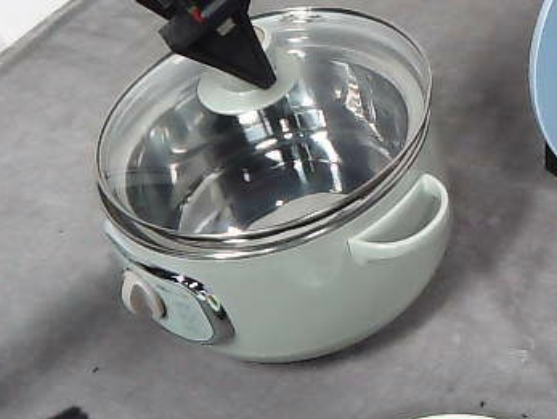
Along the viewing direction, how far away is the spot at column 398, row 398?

Around 48.9 centimetres.

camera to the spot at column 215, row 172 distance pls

Maybe 61.7 centimetres.

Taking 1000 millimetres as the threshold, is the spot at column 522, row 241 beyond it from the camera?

Nope

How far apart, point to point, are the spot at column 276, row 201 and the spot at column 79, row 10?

About 53.5 centimetres, straight-line.

